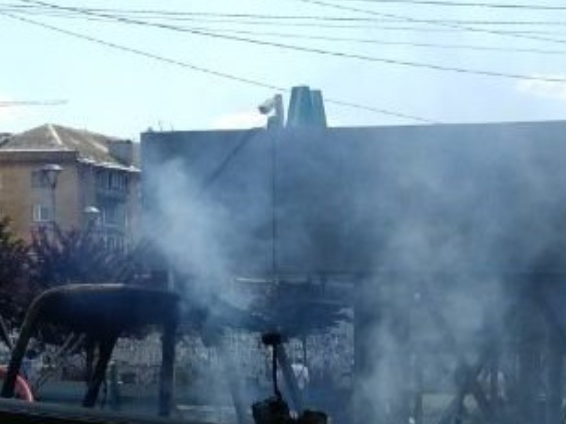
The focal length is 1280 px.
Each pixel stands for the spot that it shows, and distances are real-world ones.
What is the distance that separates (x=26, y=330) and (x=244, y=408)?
187 cm

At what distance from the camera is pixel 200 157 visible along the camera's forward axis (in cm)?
1131

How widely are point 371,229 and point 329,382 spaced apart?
1.93m

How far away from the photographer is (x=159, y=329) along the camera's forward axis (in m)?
7.12

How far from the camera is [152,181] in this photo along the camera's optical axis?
11.5m

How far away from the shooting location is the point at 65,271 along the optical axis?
29.9 meters

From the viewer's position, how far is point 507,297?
10.1 m

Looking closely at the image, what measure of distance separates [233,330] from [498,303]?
215 centimetres

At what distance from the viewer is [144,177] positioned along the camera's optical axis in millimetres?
11601

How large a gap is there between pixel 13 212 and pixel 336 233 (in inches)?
2839

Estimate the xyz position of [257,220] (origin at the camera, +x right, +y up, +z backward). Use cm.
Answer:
(-21, -7, -1095)

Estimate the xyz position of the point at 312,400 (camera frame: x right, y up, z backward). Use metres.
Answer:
(0.26, -1.67, -11.28)

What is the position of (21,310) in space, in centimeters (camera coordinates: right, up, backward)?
(-595, -231, -3055)

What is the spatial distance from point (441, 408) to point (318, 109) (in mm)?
4283

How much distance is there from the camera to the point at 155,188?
1145 cm

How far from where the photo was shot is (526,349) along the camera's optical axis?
34.3 feet

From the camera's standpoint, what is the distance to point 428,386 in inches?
495
